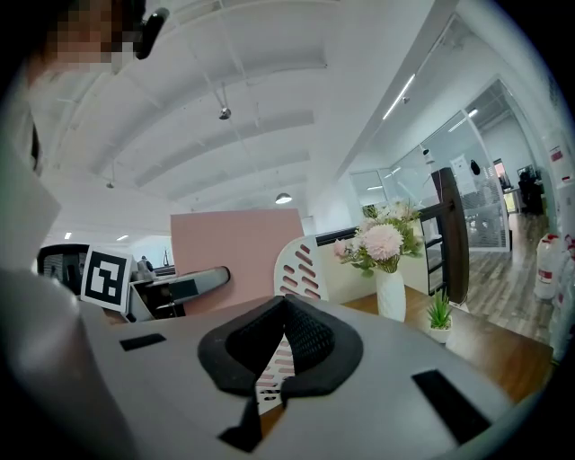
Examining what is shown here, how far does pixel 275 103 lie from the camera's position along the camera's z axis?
6.876ft

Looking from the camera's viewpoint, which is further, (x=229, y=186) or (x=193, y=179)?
(x=229, y=186)

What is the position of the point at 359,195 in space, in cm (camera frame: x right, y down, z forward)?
(189.2, -84.5, 323.5)

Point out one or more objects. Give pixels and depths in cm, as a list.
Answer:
- folder [233,243]: 19.4 cm
- holder [300,260]: 23.8 cm

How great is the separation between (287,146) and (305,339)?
4.044 metres

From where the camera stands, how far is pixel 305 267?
240 millimetres

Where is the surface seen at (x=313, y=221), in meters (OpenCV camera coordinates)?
(1.209, -0.297, 6.227)

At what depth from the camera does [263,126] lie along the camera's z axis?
2.614 metres

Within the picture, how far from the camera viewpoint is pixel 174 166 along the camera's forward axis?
2859 mm

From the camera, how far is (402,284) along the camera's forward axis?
0.839 feet

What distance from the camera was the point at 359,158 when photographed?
9.985 ft

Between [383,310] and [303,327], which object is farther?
[383,310]

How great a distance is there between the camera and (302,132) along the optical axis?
2994mm

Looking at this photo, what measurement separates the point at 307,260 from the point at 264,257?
83mm

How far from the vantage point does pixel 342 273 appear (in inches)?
19.84

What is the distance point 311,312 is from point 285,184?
5320mm

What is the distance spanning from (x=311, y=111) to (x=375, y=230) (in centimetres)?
339.0

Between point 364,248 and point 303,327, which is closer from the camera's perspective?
point 303,327
